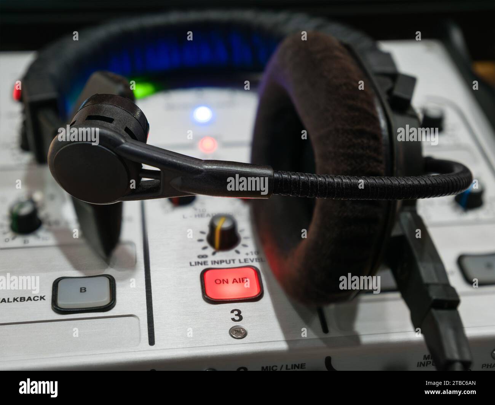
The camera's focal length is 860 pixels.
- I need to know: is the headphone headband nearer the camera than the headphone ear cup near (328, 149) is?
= no
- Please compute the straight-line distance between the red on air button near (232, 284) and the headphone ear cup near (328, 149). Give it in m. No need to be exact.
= 0.06
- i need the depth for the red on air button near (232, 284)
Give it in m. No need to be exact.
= 0.31
